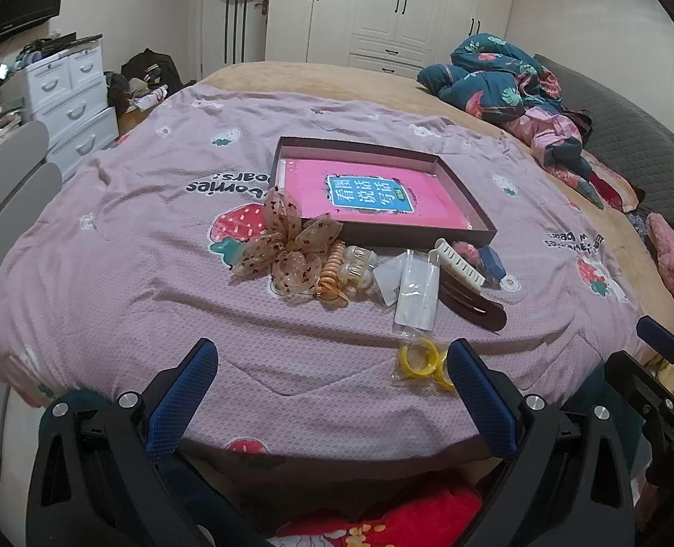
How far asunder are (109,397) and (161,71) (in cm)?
232.5

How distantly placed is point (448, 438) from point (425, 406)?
4.2 centimetres

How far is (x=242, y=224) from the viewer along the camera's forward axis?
0.320 metres

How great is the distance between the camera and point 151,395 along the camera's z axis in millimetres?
67

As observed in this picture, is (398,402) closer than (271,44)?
Yes

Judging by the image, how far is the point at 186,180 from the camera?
0.362 meters

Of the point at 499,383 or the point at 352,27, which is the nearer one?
the point at 499,383

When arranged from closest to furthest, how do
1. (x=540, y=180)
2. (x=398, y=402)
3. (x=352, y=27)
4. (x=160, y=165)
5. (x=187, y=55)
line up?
1. (x=398, y=402)
2. (x=160, y=165)
3. (x=540, y=180)
4. (x=352, y=27)
5. (x=187, y=55)

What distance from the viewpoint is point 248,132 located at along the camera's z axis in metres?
0.466

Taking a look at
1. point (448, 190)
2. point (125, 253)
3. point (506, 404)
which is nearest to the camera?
point (506, 404)

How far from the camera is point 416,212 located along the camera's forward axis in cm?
40.0

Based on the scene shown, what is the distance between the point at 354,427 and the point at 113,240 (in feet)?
1.129

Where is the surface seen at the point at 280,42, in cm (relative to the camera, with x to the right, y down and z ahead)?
(-51.1, -213.5, 190.2)

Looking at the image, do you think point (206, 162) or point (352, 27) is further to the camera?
point (352, 27)

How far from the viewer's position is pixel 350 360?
235 millimetres

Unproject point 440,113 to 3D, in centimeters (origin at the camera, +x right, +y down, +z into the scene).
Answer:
(41.7, -63.4, 93.0)

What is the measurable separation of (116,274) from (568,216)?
0.861m

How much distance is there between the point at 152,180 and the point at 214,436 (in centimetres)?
37.2

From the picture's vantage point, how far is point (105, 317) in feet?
0.677

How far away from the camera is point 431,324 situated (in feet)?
0.846

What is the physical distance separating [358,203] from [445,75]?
1306 millimetres

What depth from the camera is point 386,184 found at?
0.433 m

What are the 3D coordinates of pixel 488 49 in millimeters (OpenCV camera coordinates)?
(832, -1197, 976)
